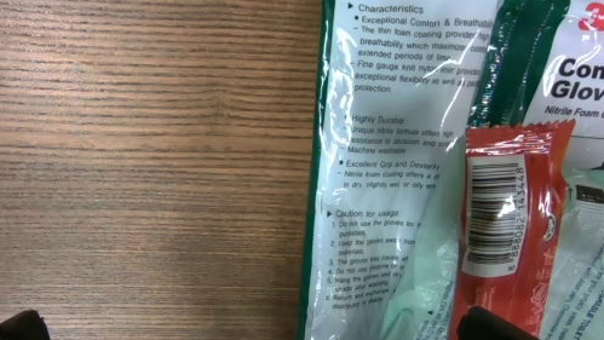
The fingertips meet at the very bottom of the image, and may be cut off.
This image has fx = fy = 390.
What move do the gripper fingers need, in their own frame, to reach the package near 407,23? Right: 1.9in, up: 2.6in and forward: 2.5in.
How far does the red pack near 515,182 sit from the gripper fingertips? Around 3.0in.
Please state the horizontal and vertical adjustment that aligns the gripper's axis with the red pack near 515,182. Right: 2.6in and up: 1.2in.
